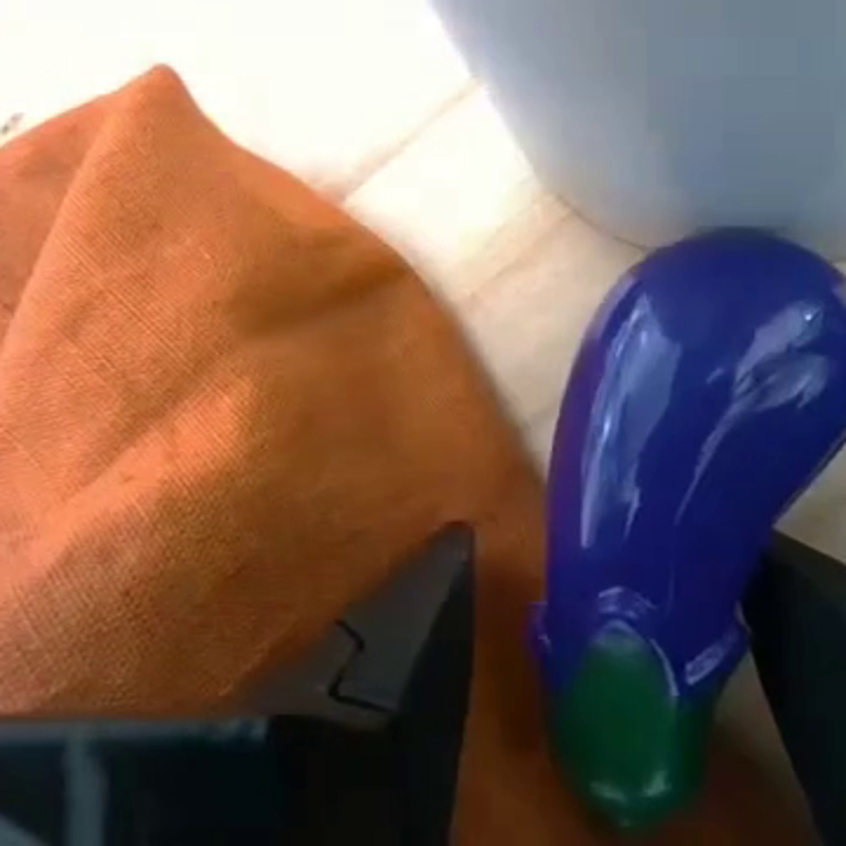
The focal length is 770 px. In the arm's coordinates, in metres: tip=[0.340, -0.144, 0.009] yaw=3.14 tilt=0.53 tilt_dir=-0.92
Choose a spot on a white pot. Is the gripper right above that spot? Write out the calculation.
White pot: pixel (769, 95)
Where the gripper would land: (602, 560)
Offset right in the image ≈ 0.025 m
Offset up in the image ≈ 0.046 m
Image right, in the arm's axes = (cos(yaw), sin(yaw)) = (cos(3.14), sin(3.14)) = (-1.000, 0.002)
Image up, in the arm's axes = (-sin(yaw), cos(yaw)) = (-0.002, -1.000)
Move = offset right × image right + offset up × image up = 0.025 × (-1.000, 0.002) + 0.046 × (-0.002, -1.000) = (-0.025, -0.046) m
Target = tip + move = (0.340, -0.144) + (-0.025, -0.046) = (0.315, -0.190) m
Length of the move = √((-0.025)² + (-0.046)²) = 0.052 m
Lined up (within 0.02 m)? 0.052 ≥ 0.02, so no
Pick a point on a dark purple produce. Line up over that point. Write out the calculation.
Dark purple produce: pixel (708, 471)
Where the gripper would land: (602, 560)
Offset right in the image ≈ 0.018 m
Offset up in the image ≈ 0.013 m
Image right, in the arm's axes = (cos(yaw), sin(yaw)) = (cos(3.14), sin(3.14)) = (-1.000, 0.002)
Image up, in the arm's axes = (-sin(yaw), cos(yaw)) = (-0.002, -1.000)
Move = offset right × image right + offset up × image up = 0.018 × (-1.000, 0.002) + 0.013 × (-0.002, -1.000) = (-0.018, -0.013) m
Target = tip + move = (0.340, -0.144) + (-0.018, -0.013) = (0.322, -0.157) m
Length of the move = √((-0.018)² + (-0.013)²) = 0.022 m
Already lined up (within 0.02 m)? 0.022 ≥ 0.02, so no
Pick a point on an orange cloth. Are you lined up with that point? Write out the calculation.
Orange cloth: pixel (135, 424)
Where the gripper would land: (602, 560)
Offset right in the image ≈ -0.049 m
Offset up in the image ≈ 0.018 m
Image right, in the arm's axes = (cos(yaw), sin(yaw)) = (cos(3.14), sin(3.14)) = (-1.000, 0.002)
Image up, in the arm's axes = (-sin(yaw), cos(yaw)) = (-0.002, -1.000)
Move = offset right × image right + offset up × image up = -0.049 × (-1.000, 0.002) + 0.018 × (-0.002, -1.000) = (0.049, -0.018) m
Target = tip + move = (0.340, -0.144) + (0.049, -0.018) = (0.389, -0.162) m
Length of the move = √(0.049² + (-0.018)²) = 0.052 m
Lined up (within 0.02 m)? 0.052 ≥ 0.02, so no
